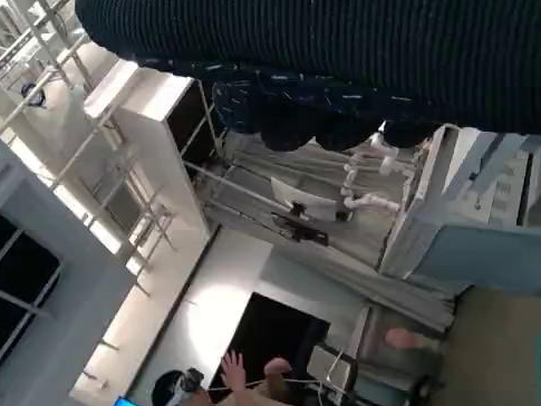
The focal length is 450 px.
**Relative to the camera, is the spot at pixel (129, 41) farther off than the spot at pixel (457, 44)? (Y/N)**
Y

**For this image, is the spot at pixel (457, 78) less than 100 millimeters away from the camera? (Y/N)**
Y

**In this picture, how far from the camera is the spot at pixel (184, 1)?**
Approx. 78 millimeters

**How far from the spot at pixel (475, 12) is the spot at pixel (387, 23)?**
Approx. 12 millimeters

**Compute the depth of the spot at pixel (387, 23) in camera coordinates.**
Approx. 66 millimeters

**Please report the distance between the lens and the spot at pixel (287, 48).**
Approx. 74 millimeters

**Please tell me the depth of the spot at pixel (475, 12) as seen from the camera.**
Approx. 61 millimeters

